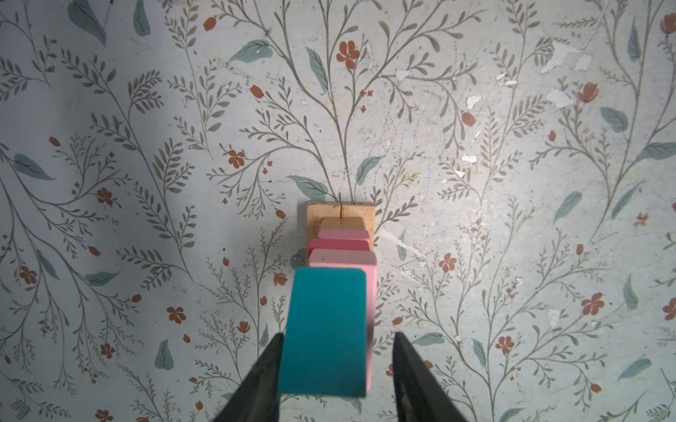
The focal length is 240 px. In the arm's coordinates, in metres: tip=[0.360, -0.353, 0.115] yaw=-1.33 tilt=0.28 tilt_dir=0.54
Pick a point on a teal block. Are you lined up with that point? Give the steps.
Teal block: at (322, 368)
Going straight down, the gripper lands at: (336, 348)
Error right in the image ≈ -0.004 m
Error up in the image ≈ 0.004 m
Image right, in the arm's axes = (cos(yaw), sin(yaw)) = (cos(-1.33), sin(-1.33)) = (0.238, -0.971)
Image up, in the arm's axes = (-sin(yaw), cos(yaw)) = (0.971, 0.238)
Move = error right · image right + error up · image up = -0.004 · (0.238, -0.971) + 0.004 · (0.971, 0.238) = (0.003, 0.005) m
New position = tip + move = (0.360, -0.353) + (0.003, 0.005) = (0.363, -0.348) m
Length of the move = √(0.003² + 0.005²) = 0.006 m
Lined up (within 0.02 m)? 0.006 < 0.02, so yes
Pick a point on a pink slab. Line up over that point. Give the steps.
Pink slab: at (329, 258)
Going straight down, the gripper lands at: (336, 348)
Error right in the image ≈ -0.004 m
Error up in the image ≈ 0.030 m
Image right, in the arm's axes = (cos(yaw), sin(yaw)) = (cos(-1.33), sin(-1.33)) = (0.238, -0.971)
Image up, in the arm's axes = (-sin(yaw), cos(yaw)) = (0.971, 0.238)
Move = error right · image right + error up · image up = -0.004 · (0.238, -0.971) + 0.030 · (0.971, 0.238) = (0.028, 0.011) m
New position = tip + move = (0.360, -0.353) + (0.028, 0.011) = (0.388, -0.342) m
Length of the move = √(0.028² + 0.011²) = 0.030 m
Lined up before the move (within 0.02 m)? 0.030 ≥ 0.02, so no
